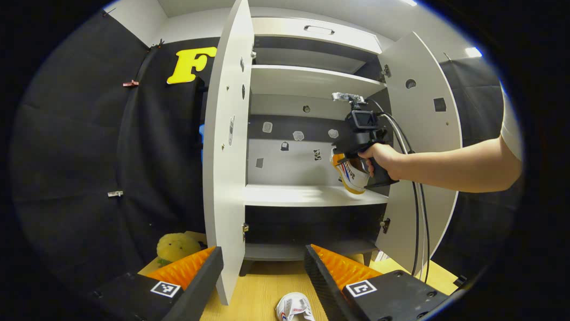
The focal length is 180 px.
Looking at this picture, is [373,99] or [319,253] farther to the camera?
[373,99]

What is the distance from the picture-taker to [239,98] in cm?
31.6

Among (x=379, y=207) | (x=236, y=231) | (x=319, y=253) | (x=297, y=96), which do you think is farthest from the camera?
(x=297, y=96)

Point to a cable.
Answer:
[417,225]

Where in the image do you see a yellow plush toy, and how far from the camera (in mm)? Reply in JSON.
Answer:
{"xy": [178, 247], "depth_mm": 424}

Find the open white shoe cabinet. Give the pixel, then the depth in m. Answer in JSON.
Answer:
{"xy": [312, 133], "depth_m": 0.749}

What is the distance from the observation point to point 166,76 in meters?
0.705

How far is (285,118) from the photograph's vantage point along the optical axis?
734 mm

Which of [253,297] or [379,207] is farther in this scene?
[379,207]

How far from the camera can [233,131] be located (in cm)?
28.9

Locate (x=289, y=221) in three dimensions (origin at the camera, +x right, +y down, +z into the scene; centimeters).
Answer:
(2.4, 30.4, 71.4)

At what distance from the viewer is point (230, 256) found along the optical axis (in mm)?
261

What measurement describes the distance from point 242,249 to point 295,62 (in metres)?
0.852

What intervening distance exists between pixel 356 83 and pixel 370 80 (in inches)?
2.15

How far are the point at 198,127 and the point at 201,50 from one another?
575mm

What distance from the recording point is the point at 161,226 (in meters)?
0.717

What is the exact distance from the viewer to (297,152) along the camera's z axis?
0.745 meters

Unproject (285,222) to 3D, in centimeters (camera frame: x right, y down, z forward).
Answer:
(0.5, 30.1, 70.1)

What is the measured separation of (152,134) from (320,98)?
87.2 cm

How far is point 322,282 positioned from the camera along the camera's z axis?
0.086 meters
